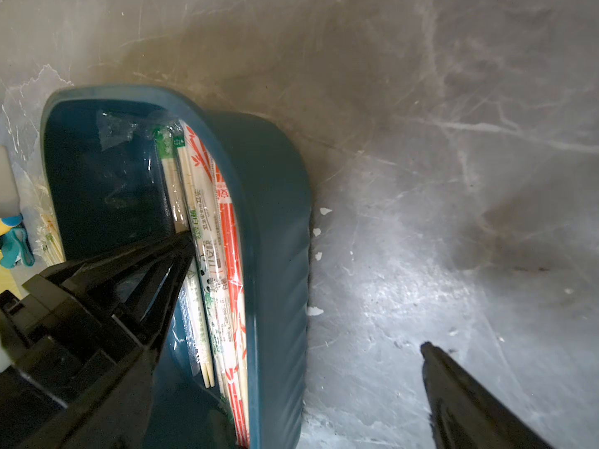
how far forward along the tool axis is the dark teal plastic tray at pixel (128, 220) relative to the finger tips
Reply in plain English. Counting only the direction the gripper points, the dark teal plastic tray at pixel (128, 220) is ahead of the jaw tips by 0.114 m.
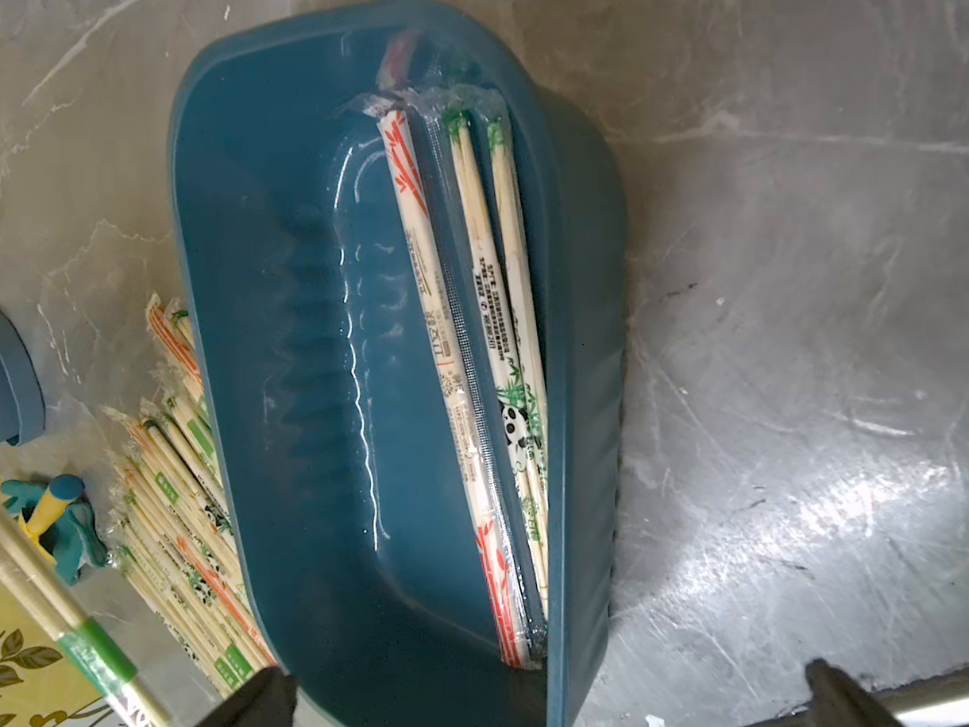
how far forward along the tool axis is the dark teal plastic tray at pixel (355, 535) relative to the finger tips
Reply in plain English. Counting only the direction the gripper points, the dark teal plastic tray at pixel (355, 535) is ahead of the jaw tips by 0.148 m.
